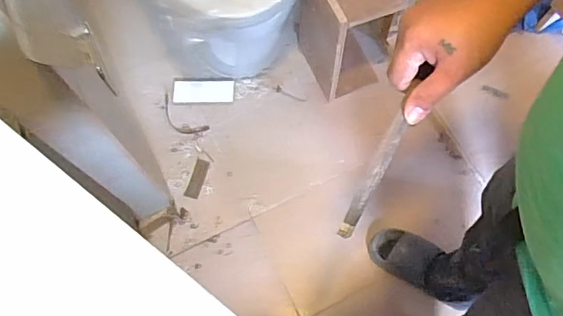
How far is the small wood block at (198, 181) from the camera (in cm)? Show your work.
Edges: (204, 159), (190, 198)
Actual size: about 11.8 cm
Size in pixels = sqrt((204 - 190)^2 + (198 - 159)^2) = 41 px
Focal length: about 470 px
Distance = focal length * actual size / size in pixels = 470 * 11.8 / 41 = 135.3 cm
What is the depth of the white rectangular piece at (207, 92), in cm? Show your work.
Edges: (172, 92), (234, 92)
Actual size: about 18.9 cm
Size in pixels = 234 - 172 = 62 px
Distance = focal length * actual size / size in pixels = 470 * 18.9 / 62 = 143.3 cm
